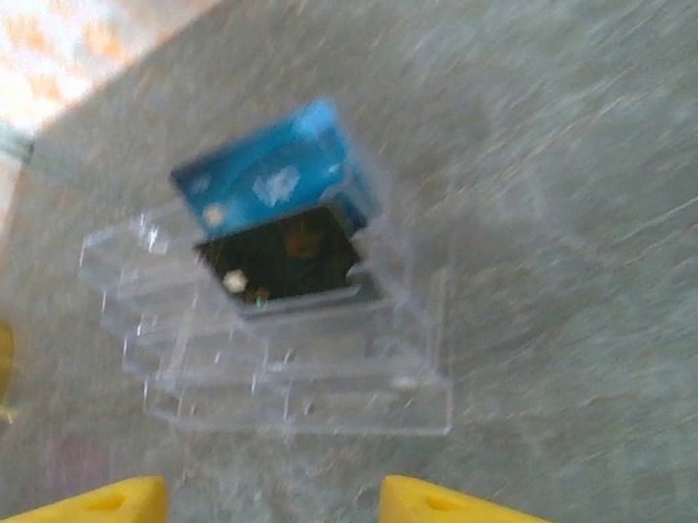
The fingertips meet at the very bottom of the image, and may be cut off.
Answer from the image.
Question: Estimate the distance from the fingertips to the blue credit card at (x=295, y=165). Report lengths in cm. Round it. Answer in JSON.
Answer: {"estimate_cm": 16}

